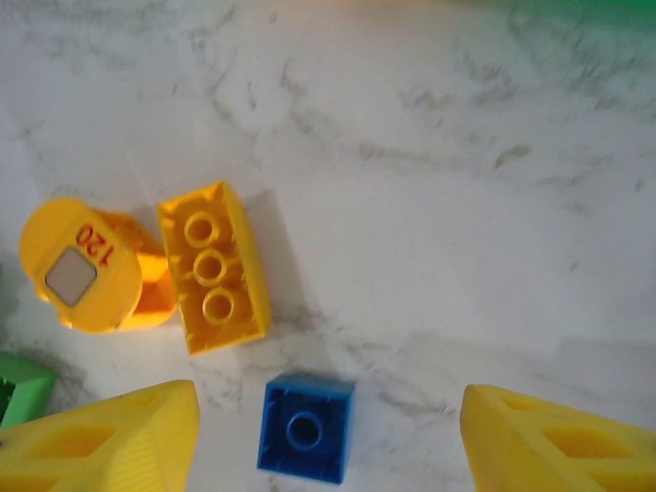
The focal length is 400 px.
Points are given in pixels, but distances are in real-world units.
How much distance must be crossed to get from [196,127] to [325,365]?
4.95 inches

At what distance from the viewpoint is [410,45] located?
0.18m

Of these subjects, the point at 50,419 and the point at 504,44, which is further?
the point at 504,44

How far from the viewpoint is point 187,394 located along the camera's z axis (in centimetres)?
8.7

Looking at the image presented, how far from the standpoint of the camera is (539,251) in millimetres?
159

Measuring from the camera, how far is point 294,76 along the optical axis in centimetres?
18.6

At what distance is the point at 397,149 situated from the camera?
0.569 ft

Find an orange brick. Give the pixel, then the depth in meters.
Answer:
(215, 267), 0.164 meters

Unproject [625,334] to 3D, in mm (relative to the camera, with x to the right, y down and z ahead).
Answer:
(112, 32, 150)

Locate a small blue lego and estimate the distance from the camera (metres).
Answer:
[305,425], 0.148 metres

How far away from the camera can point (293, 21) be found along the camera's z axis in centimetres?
18.9

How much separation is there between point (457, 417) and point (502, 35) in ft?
0.53

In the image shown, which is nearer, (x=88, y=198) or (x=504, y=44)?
(x=504, y=44)

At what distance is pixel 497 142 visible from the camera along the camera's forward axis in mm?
166

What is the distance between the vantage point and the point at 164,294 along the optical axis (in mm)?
183

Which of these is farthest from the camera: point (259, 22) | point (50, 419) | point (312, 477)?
point (259, 22)

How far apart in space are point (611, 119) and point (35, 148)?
0.885ft

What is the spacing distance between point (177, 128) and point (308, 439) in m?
0.15

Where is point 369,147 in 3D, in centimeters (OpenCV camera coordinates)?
(1.8, -4.5, 17.6)
